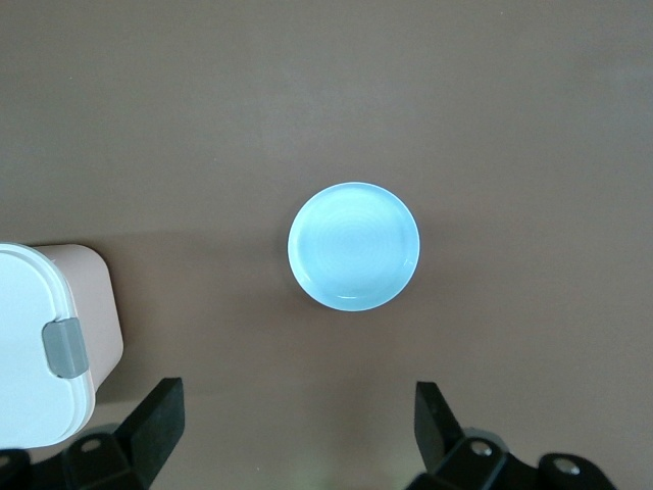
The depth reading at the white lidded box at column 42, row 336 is 16 inches.
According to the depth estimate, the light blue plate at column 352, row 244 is 22 inches from the camera.
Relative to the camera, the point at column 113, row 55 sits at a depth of 20 inches.
